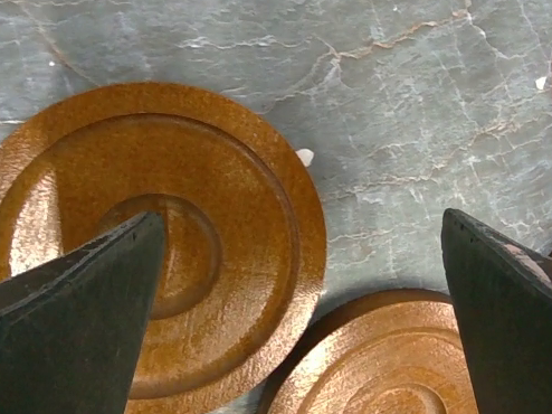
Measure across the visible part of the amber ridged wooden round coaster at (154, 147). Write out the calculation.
Real span ≈ 10.8 cm
Opposite edges: (13, 133), (290, 346)
Span in the image = √((290 - 13)² + (346 - 133)²) = 349 px
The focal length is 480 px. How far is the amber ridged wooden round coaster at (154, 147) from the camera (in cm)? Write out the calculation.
Depth = focal length · real span / span in the image = 480 · 10.8 / 349 = 14.9 cm
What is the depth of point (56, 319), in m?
0.085
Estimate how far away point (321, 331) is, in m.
0.171
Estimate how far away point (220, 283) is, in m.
0.156
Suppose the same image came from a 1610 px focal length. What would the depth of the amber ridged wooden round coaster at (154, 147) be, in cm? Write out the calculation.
Depth = focal length · real span / span in the image = 1610 · 10.8 / 349 = 49.8 cm
